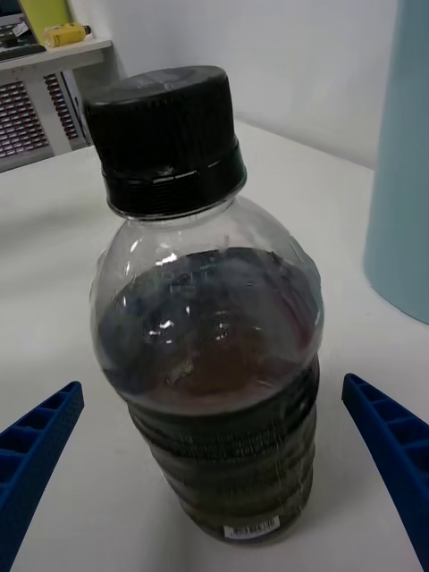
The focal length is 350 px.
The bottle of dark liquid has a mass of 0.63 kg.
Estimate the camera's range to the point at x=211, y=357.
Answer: about 84 mm
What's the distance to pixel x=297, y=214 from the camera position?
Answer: about 376 mm
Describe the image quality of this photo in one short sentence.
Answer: The picture is somewhat soft and grainy, with little fine detail.
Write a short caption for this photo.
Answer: Dark drink bottle between gripper fingers
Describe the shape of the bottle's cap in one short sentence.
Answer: The cap is a short cylinder with a flat, round top.
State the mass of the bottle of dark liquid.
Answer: 0.63 kg
